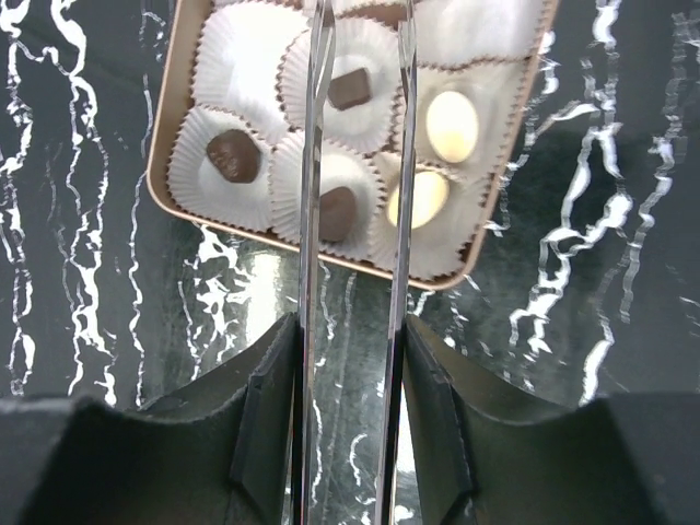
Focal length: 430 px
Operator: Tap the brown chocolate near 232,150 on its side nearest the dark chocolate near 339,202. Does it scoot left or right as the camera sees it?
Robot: left
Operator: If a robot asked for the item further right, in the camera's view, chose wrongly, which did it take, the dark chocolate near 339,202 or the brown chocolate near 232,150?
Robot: the brown chocolate
